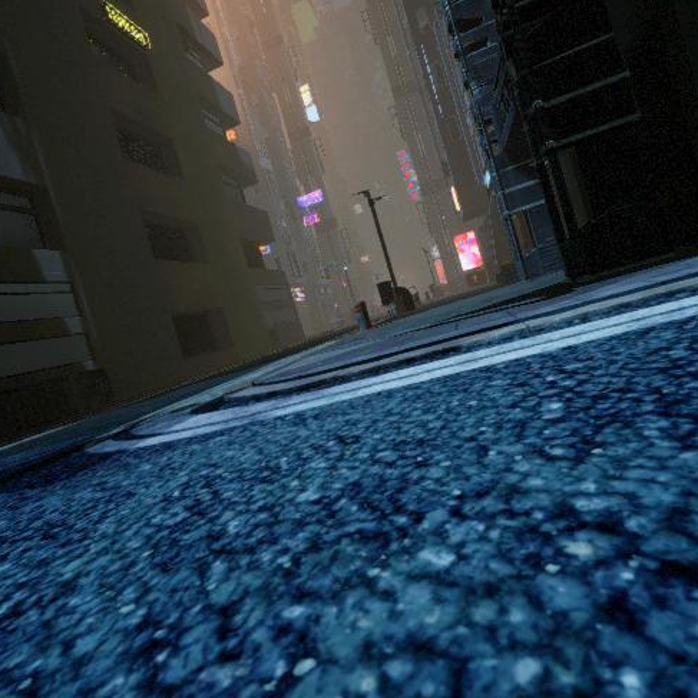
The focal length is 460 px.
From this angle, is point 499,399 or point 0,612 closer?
point 0,612

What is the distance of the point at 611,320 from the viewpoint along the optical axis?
7.35 ft

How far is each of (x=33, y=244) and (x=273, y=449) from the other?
10.8m

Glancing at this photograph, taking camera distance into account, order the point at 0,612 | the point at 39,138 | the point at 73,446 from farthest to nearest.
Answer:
the point at 39,138 → the point at 73,446 → the point at 0,612

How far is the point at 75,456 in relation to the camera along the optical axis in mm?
2996

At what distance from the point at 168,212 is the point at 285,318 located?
8143 mm

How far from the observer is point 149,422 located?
3.84 meters

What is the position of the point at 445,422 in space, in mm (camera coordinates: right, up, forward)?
(273, -206, 1335)

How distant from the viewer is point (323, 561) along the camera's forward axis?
0.75 m

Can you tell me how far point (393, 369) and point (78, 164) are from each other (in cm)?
1154

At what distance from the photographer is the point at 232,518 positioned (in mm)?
1058

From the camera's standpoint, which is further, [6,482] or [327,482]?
[6,482]

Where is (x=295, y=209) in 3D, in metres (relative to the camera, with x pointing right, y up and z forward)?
(-4.62, 12.02, 38.80)

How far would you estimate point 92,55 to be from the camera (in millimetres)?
12395

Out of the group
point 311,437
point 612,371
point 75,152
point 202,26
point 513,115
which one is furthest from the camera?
point 202,26

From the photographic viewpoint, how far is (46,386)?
8621 millimetres

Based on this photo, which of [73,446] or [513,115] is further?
[513,115]

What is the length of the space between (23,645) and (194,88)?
2131 cm

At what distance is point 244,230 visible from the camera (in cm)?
1914

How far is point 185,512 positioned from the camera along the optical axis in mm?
1196

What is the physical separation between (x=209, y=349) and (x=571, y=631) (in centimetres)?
1588

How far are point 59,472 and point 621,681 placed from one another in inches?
111

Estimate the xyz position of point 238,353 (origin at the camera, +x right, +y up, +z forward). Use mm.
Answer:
(-3919, -117, 16088)
